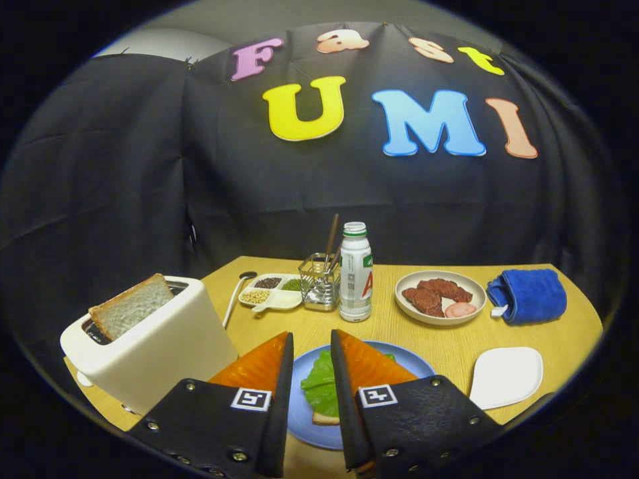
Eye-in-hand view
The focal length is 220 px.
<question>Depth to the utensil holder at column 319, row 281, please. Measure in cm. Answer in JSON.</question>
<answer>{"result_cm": 43.5}</answer>
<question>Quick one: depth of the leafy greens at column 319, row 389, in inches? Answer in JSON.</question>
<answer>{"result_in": 8.2}</answer>
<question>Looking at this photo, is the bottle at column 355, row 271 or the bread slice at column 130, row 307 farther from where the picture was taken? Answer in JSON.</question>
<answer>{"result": "bottle"}</answer>
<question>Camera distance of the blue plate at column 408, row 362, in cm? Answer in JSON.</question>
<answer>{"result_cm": 23.6}</answer>
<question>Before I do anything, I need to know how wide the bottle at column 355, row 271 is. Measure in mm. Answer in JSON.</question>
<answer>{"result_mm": 54}</answer>
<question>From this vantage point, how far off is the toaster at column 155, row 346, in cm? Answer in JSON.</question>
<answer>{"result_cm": 14.1}</answer>
